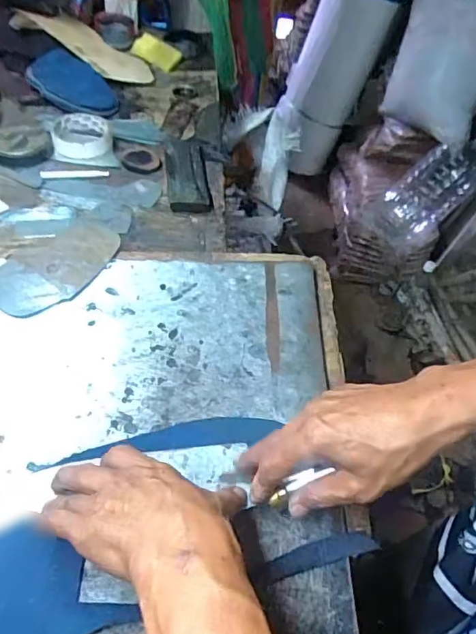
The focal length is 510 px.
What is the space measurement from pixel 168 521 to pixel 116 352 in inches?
9.47

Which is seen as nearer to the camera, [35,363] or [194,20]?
[35,363]

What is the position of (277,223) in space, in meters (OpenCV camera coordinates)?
(0.079, -0.189, 1.033)

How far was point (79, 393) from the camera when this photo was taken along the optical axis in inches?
18.21

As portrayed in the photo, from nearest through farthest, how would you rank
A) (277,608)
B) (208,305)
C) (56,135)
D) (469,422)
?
(469,422) → (277,608) → (208,305) → (56,135)

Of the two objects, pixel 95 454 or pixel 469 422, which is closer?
pixel 469 422

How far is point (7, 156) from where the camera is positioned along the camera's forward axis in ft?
2.267

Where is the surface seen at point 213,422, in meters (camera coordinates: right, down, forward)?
(-0.021, 0.093, 0.450)

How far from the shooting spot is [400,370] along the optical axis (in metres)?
1.688

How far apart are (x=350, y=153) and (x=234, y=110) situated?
3.552 feet

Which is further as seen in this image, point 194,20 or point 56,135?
point 194,20

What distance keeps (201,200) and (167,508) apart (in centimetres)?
46.3

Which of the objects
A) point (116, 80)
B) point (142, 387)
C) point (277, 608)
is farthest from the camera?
point (116, 80)

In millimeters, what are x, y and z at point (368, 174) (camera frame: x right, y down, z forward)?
(492, -539, 1922)

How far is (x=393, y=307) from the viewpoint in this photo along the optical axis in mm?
1760

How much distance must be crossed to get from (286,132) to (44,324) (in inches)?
29.67

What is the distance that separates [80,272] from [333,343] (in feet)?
0.911

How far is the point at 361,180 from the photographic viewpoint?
1.929 metres

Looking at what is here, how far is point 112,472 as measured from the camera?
0.347m

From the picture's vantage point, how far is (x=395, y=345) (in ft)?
5.687

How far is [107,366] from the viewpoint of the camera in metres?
0.481

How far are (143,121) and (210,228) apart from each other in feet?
1.012

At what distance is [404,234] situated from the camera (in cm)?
173.6
